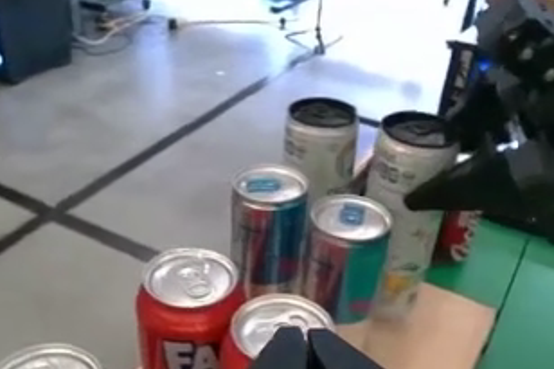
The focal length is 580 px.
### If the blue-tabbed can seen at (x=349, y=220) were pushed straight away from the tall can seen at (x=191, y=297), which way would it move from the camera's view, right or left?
right

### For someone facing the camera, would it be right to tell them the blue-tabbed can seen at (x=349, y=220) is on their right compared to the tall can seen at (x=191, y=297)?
no

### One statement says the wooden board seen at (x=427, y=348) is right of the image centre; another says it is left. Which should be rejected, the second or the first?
the second

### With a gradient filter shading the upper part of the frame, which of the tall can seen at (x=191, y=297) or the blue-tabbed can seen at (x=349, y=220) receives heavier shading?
the blue-tabbed can

